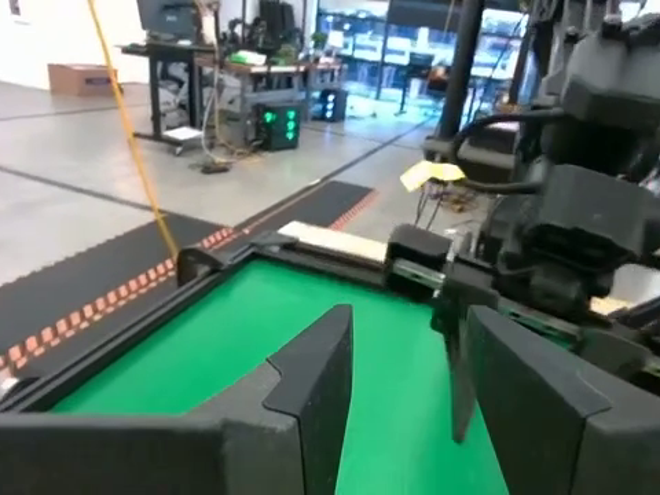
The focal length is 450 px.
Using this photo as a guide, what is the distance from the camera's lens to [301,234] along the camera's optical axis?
78.5 centimetres

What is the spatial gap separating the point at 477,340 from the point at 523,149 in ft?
0.900

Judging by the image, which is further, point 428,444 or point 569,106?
point 428,444

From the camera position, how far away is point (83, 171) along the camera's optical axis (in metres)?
3.698

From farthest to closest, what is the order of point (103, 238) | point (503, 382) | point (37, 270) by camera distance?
point (103, 238) > point (37, 270) > point (503, 382)

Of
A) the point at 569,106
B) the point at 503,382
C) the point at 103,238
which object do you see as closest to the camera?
the point at 503,382

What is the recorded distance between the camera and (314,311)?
0.586m

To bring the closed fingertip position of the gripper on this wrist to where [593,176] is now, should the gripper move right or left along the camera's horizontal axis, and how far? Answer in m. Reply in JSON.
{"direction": "right", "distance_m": 0.105}

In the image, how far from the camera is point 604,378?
6.4 cm

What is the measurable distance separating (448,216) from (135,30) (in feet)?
13.407

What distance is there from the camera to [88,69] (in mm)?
5767

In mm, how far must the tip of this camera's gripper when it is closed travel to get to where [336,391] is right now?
32

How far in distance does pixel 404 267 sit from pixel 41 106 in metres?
6.444

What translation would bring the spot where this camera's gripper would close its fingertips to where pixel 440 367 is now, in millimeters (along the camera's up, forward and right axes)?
(-118, 393, 108)

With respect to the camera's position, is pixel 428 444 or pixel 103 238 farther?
pixel 103 238

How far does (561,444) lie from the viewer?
0.060 meters

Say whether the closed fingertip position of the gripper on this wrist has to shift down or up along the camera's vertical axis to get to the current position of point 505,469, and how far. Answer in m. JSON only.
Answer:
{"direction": "down", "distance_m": 0.022}

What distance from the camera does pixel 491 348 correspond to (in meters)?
0.085

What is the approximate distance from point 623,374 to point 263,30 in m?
5.310

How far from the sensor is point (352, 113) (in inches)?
230.42

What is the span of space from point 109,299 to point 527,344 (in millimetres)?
2320

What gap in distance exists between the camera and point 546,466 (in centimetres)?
6.5

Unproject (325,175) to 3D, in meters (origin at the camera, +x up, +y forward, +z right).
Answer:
(0.684, 4.259, -0.035)

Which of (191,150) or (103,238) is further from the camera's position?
(191,150)

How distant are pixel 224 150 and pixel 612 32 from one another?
4719mm

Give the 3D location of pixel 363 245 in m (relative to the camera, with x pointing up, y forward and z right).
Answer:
(0.003, 0.765, 0.060)

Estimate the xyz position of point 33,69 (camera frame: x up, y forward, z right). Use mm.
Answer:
(2231, 5891, -3694)
